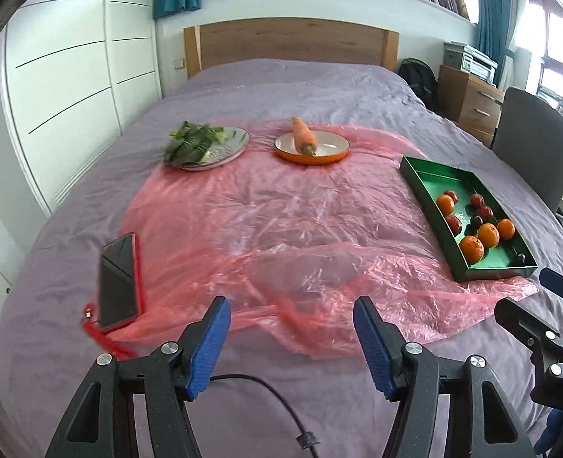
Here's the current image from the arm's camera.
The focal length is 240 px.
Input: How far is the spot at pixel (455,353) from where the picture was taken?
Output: Maybe 18.6cm.
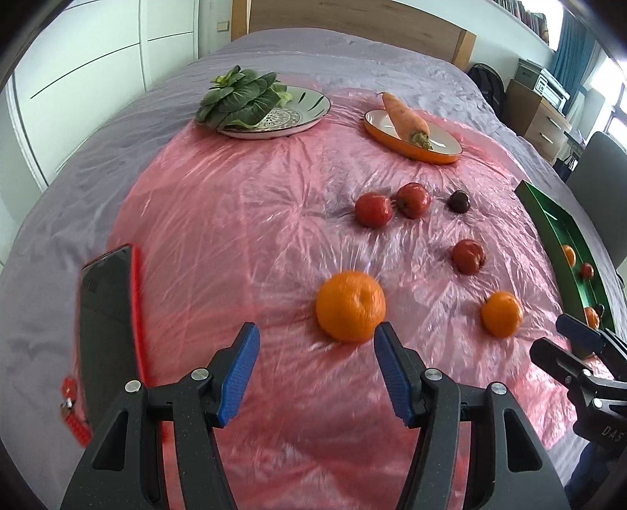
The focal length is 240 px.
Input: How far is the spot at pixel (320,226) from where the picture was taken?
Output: Maybe 18.9cm.
